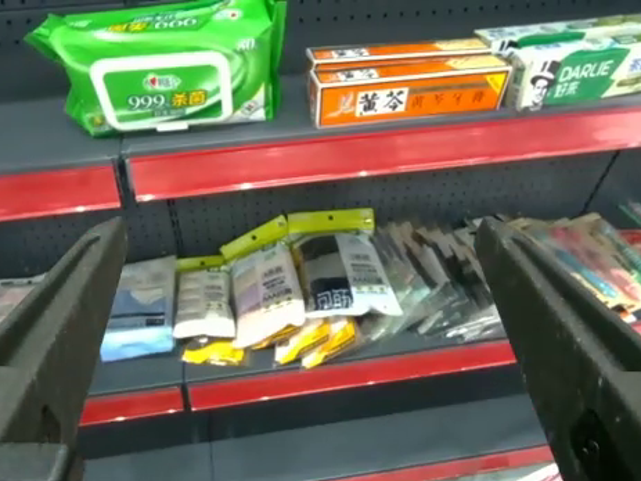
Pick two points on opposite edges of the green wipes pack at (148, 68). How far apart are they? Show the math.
Actual size ≈ 18.2 cm
Endpoints: (69, 77), (280, 55)
Apparent size = √((280 - 69)² + (77 - 55)²) = 212 px
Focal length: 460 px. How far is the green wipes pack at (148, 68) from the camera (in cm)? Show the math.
Distance from the camera = focal length · actual size / apparent size = 460 · 18.2 / 212 = 39.5 cm
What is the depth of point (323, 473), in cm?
97.8
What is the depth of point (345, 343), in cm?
69.2
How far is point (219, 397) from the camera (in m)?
0.715
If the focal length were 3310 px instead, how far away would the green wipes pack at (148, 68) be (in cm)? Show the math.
Distance from the camera = focal length · actual size / apparent size = 3310 · 18.2 / 212 = 284.2 cm
